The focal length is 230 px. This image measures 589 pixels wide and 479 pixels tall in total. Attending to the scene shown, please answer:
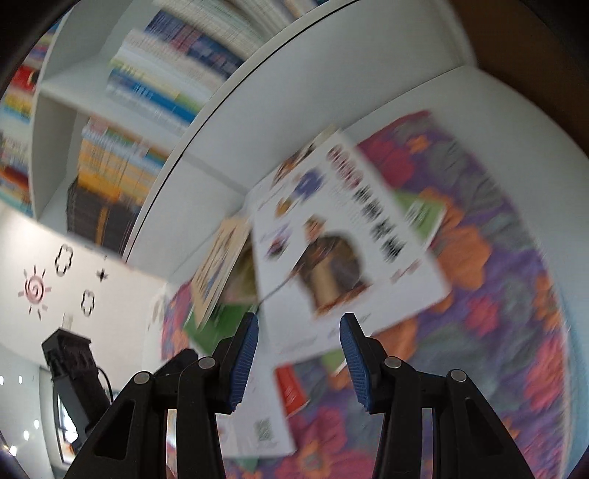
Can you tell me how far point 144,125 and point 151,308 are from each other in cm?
77.1

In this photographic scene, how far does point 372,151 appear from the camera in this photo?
0.806 feet

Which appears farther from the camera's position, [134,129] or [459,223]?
[134,129]

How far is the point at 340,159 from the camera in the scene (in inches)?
9.18

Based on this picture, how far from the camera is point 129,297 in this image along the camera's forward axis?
4.668 feet

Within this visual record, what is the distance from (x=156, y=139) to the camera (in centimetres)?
29.9

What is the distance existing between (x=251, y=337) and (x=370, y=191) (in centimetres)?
16.6

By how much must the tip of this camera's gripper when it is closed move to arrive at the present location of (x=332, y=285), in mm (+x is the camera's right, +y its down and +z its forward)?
(30, -15, 66)

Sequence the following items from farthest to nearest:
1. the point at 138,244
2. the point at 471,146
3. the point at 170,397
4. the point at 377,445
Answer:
the point at 138,244
the point at 471,146
the point at 377,445
the point at 170,397

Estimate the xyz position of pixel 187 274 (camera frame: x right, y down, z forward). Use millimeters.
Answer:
(-295, 35, 561)

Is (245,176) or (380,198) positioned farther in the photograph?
(245,176)

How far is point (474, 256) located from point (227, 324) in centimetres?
28.7

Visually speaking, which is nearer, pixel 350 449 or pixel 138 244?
pixel 350 449

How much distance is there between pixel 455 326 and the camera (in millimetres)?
130

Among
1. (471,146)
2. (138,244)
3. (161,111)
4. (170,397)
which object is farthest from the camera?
(138,244)

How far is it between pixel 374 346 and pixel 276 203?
0.234 metres

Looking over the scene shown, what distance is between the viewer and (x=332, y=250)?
0.680 ft

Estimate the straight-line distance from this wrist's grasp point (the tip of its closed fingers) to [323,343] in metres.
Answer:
0.066

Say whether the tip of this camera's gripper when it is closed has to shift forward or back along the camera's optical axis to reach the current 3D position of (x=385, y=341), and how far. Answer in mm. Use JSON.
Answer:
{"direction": "forward", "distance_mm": 35}

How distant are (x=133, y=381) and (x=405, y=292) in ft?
0.555

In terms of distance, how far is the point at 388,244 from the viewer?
0.171 metres

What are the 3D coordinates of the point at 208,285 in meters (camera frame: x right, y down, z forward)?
(-0.142, 0.038, 0.341)

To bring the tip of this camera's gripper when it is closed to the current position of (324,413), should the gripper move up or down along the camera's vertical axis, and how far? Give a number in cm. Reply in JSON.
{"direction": "down", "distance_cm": 10.1}

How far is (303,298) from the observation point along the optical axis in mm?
209

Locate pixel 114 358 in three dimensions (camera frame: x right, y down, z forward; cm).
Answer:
(-133.9, 71.1, 114.4)

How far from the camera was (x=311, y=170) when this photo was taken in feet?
0.852

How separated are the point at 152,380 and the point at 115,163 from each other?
52.7cm
